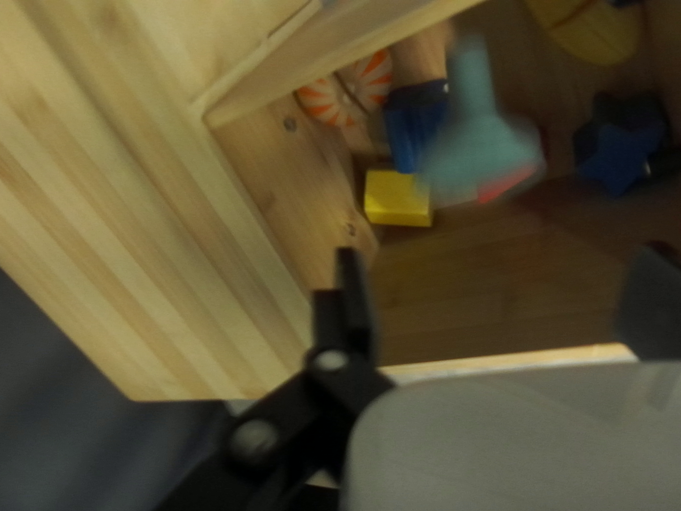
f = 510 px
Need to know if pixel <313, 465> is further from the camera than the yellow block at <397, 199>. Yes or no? No
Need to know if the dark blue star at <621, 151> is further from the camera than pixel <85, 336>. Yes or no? No
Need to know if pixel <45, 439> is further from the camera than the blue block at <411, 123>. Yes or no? Yes
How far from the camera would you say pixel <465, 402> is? Pixel <465, 402> is at a depth of 80 mm.
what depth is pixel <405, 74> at The estimated depth of pixel <405, 74> from the camera is 304 mm.
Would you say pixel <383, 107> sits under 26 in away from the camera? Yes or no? Yes
